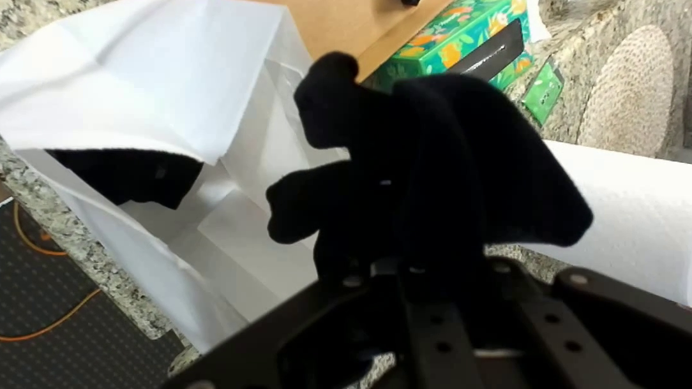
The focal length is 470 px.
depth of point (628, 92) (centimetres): 87.5
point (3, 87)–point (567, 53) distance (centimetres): 72.1
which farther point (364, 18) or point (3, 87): point (364, 18)
